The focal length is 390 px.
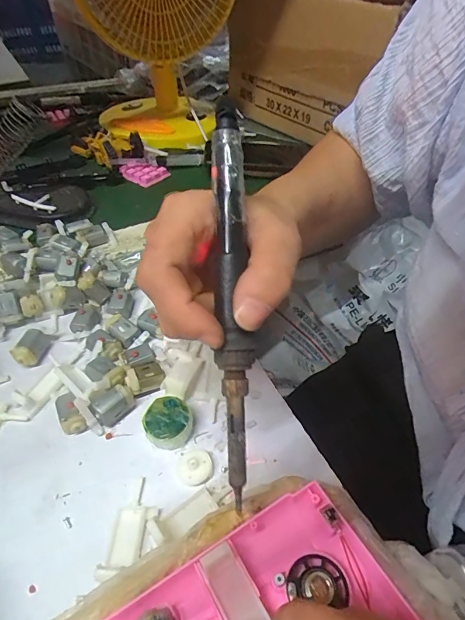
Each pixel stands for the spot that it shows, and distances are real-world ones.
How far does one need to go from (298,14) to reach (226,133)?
0.438 m

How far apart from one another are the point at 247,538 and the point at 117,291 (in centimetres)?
23.6

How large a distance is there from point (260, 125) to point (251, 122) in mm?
24

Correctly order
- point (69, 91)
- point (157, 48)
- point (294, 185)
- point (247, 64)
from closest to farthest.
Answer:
point (294, 185) → point (157, 48) → point (247, 64) → point (69, 91)

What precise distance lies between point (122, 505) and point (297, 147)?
1.899 feet

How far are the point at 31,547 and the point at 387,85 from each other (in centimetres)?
38.3

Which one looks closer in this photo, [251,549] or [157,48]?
[251,549]

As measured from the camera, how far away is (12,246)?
39.5cm

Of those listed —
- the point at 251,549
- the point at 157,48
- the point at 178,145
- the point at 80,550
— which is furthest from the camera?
the point at 178,145

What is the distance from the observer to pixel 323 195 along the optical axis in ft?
0.972

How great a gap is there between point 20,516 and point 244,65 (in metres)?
0.704

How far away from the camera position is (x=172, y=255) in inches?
6.73

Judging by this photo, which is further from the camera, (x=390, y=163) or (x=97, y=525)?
(x=390, y=163)

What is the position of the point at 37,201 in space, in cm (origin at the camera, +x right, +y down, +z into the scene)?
(-22.4, -12.5, 45.2)

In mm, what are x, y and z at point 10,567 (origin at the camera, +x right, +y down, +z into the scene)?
(-124, 145, 221)

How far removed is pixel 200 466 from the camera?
25.7 cm

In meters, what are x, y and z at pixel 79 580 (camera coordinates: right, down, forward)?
(-0.084, 0.150, 0.218)

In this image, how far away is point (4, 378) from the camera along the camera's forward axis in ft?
1.014

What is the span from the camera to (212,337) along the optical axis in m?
0.171

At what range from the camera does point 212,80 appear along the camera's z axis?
0.733m

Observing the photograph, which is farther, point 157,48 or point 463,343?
point 157,48

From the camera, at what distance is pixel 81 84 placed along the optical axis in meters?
0.794

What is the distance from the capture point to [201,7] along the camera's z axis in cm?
51.8
